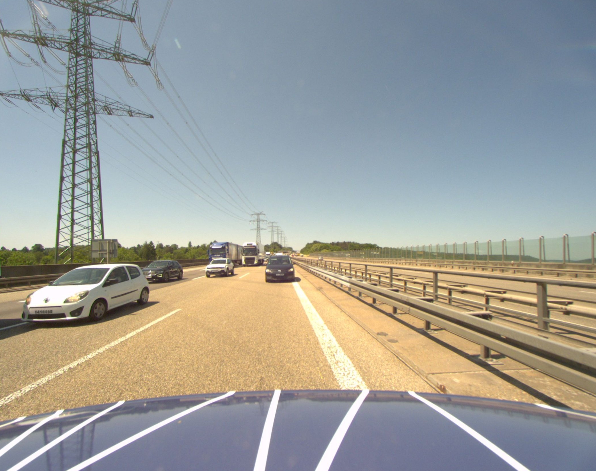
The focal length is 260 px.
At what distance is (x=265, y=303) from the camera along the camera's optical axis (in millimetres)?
8929

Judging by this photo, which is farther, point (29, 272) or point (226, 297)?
point (29, 272)

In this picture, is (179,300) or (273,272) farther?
(273,272)

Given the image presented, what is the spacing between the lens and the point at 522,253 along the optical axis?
27835 millimetres

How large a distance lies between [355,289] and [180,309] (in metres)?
5.68

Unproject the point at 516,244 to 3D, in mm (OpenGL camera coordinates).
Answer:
(22343, -1076, -28917)

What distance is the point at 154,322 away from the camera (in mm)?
6569

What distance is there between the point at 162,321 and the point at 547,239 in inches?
1292

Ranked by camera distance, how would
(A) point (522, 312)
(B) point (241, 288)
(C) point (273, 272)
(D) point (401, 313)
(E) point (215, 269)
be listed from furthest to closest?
(E) point (215, 269) > (C) point (273, 272) > (B) point (241, 288) > (A) point (522, 312) > (D) point (401, 313)

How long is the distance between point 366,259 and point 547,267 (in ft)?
165

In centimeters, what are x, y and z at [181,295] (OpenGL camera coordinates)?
(-540, -274, -1134)

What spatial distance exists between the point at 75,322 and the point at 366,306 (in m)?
7.73

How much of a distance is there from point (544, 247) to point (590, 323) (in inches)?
1112

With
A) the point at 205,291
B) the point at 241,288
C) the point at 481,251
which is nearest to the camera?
the point at 205,291

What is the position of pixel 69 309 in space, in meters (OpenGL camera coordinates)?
(-5.44, -1.74, -5.63)

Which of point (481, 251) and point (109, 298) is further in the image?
point (481, 251)

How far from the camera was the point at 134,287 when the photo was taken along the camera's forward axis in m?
7.96

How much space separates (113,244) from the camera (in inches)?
924

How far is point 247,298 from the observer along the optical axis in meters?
10.1

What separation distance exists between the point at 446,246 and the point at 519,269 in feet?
43.7

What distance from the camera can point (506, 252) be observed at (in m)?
29.7

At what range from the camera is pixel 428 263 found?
42.0m

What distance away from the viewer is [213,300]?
9.98m
